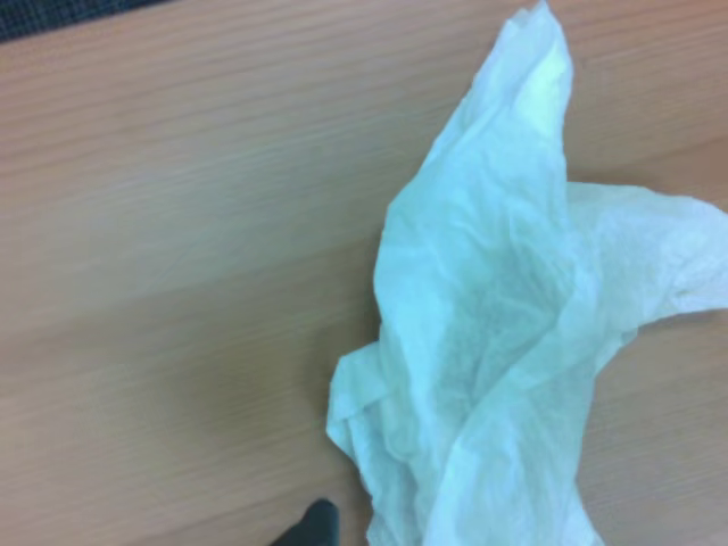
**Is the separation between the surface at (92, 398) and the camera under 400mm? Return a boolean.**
True

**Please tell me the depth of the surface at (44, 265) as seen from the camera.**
~158mm.

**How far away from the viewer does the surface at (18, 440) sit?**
~153mm.

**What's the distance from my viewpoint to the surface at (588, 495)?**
~158mm.

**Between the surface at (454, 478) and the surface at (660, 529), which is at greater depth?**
The surface at (660, 529).

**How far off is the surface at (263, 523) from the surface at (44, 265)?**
~77mm.

